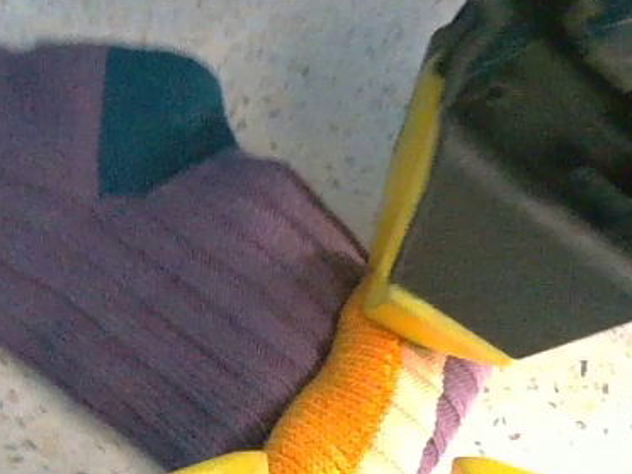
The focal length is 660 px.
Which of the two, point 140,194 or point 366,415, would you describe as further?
point 140,194

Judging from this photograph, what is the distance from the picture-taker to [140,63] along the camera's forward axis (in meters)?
0.183

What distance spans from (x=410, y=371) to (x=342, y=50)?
0.123 meters

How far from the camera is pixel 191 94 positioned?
18.8cm

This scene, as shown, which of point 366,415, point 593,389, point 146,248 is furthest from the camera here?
point 593,389

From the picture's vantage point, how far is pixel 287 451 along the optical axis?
14.3 centimetres

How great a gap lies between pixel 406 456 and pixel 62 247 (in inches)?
4.09

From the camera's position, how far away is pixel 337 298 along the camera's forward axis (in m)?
0.176

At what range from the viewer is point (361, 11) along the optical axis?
0.242m

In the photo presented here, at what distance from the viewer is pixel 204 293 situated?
16.7 centimetres

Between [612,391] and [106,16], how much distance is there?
0.199 m

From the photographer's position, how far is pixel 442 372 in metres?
0.161

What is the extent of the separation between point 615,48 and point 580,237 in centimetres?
4.6

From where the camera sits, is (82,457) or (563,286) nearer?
(563,286)

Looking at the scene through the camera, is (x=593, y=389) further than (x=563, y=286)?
Yes

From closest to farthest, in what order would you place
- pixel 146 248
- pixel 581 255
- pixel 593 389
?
1. pixel 581 255
2. pixel 146 248
3. pixel 593 389

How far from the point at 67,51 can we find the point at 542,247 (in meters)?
0.138

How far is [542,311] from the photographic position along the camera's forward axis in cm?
13.7

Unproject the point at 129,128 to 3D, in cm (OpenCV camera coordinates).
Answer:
(-5.0, -2.9, 18.2)

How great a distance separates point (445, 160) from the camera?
0.400ft

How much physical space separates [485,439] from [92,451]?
10.5cm

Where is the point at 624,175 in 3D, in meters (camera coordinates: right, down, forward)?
(0.060, -0.012, 0.125)

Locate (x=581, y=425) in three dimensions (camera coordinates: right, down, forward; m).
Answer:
(0.080, 0.056, 0.193)
